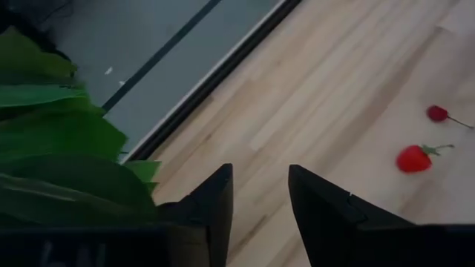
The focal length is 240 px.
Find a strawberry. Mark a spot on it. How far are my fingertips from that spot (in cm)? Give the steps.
Where the fingertips would meet: pixel (261, 177), depth: about 11.0 cm
Strawberry: pixel (413, 160), depth: about 35.9 cm
Forward = object depth - fingertip depth = 35.9 - 11.0 = 24.9 cm
Right of the fingertips: about 25.2 cm
Down from the fingertips: about 1.9 cm
Straight-line distance = sqrt(forward^2 + right^2 + down^2) = sqrt(24.9^2 + 25.2^2 + 1.9^2) = 35.5 cm
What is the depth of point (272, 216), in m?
0.395
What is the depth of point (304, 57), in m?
0.477
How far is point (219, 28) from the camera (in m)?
1.613
